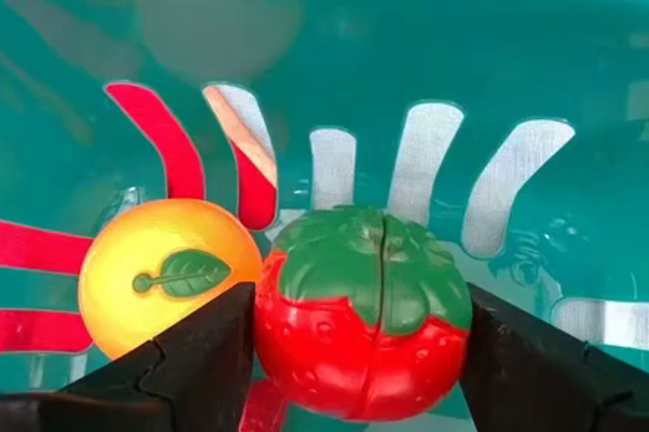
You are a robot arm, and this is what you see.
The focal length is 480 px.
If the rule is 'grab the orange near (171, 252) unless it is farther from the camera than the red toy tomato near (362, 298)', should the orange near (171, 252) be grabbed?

no

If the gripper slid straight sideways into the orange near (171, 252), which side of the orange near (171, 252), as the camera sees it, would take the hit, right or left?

right

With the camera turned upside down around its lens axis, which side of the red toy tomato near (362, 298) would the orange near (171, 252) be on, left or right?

right

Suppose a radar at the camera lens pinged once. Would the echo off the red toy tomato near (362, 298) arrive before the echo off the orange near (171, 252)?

yes

